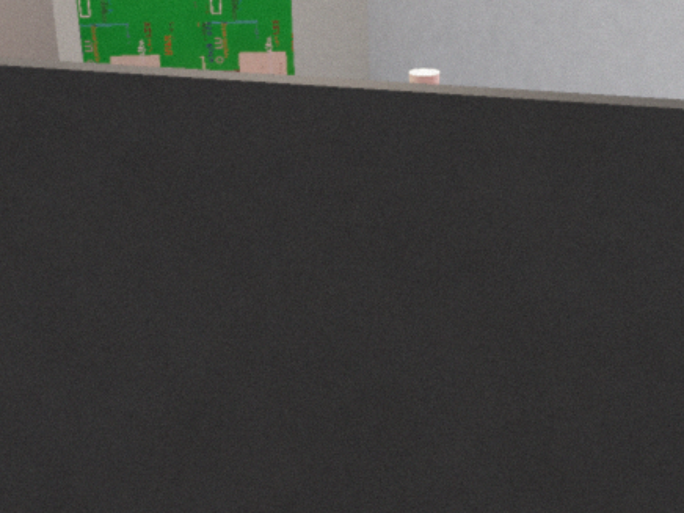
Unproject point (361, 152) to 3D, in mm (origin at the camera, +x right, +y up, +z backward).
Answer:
(10, 52, -545)

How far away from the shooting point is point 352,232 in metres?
0.562

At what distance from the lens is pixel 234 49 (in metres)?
1.101

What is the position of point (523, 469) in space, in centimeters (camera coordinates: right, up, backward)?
(9.7, -11.4, -57.3)

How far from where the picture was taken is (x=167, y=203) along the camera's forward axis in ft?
1.960

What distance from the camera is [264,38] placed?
1.099m

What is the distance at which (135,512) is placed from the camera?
2.241 ft

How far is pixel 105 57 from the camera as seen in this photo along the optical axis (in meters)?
1.094

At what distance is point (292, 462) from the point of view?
24.67 inches

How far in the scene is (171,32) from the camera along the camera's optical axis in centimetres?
109.0

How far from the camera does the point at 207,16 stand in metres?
1.087
